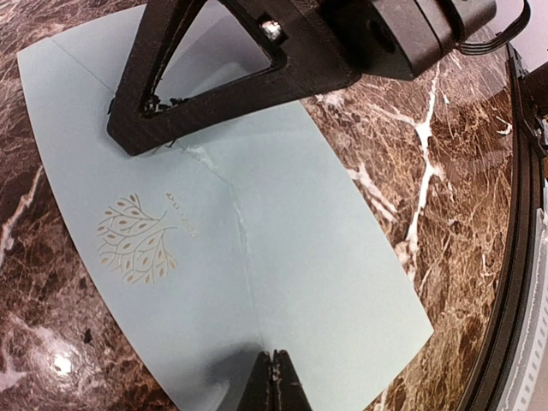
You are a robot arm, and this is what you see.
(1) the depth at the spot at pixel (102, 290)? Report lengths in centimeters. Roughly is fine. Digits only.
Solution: 9
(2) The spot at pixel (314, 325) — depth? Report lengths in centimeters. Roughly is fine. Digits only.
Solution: 11
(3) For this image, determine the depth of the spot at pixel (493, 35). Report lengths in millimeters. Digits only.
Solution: 328
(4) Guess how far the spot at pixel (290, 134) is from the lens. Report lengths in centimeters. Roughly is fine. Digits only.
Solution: 13
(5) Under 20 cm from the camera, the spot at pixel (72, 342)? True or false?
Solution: True
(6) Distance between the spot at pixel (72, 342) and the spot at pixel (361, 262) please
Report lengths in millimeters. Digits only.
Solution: 118
